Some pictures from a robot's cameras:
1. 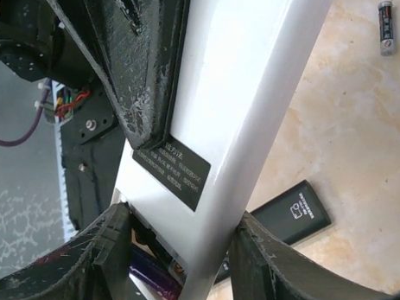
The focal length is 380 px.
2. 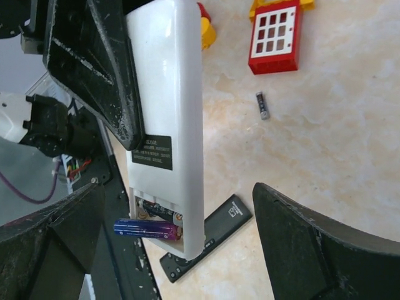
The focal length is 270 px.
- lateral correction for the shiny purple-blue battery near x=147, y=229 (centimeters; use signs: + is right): -1.7
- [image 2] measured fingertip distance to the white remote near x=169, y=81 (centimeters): 5.8
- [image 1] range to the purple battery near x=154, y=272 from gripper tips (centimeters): 2.6
